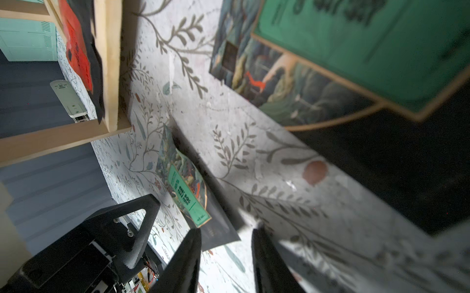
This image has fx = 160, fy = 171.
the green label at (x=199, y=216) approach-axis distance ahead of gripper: 1.1 inches.
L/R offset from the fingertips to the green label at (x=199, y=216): 0.9 inches left.
